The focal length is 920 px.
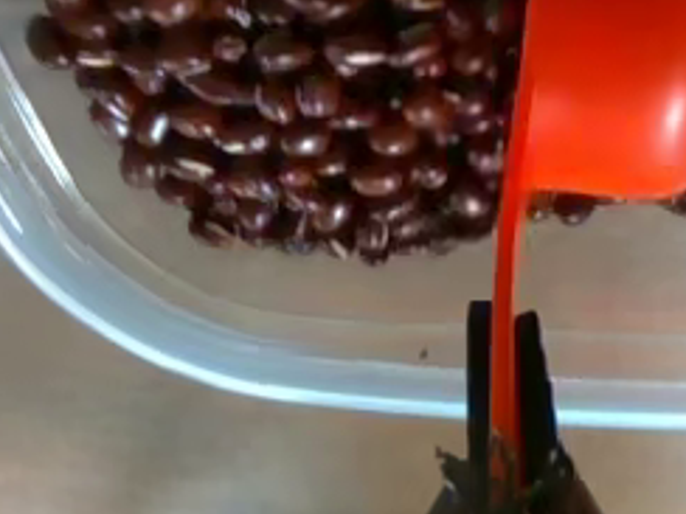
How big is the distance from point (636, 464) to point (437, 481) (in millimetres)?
67

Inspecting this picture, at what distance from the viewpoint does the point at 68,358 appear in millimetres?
303

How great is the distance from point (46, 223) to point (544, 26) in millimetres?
77

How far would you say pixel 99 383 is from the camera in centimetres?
30.9

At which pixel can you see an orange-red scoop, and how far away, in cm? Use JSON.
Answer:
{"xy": [628, 7], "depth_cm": 9.2}

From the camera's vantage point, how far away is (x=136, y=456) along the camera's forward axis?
33.9 centimetres

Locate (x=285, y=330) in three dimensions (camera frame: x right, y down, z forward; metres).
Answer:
(-0.015, 0.020, 0.266)

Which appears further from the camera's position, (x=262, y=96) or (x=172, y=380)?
(x=172, y=380)

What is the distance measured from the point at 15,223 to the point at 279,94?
0.04m

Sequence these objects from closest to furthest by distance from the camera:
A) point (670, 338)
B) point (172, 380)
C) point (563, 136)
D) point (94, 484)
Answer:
point (563, 136) → point (670, 338) → point (172, 380) → point (94, 484)

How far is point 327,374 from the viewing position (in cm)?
14.7

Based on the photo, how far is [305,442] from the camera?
30.6cm

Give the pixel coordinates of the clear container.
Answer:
(285, 313)

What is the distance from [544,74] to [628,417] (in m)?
0.17

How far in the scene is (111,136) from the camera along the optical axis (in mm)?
139

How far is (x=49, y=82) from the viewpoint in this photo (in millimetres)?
132

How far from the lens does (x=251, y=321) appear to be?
0.878 feet

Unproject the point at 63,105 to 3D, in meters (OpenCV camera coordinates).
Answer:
(-0.038, -0.021, 0.135)

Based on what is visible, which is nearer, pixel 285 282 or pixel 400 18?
pixel 400 18
